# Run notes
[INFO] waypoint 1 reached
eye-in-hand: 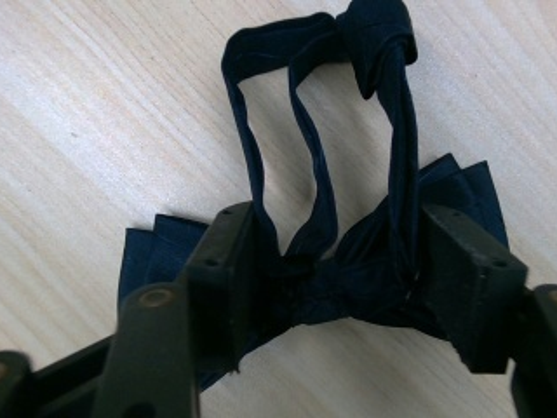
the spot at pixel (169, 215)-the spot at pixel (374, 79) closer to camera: spot at pixel (374, 79)
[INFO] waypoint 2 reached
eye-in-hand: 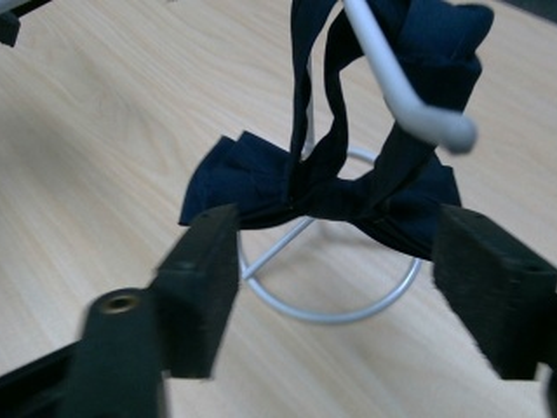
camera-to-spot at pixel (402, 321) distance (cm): 23.2
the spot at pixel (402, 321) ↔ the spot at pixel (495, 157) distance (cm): 15.1
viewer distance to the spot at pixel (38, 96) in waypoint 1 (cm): 12.0
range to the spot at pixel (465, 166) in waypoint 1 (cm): 10.5
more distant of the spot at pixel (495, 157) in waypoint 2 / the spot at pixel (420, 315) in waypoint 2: spot at pixel (495, 157) in waypoint 2
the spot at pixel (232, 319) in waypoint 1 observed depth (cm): 6.9
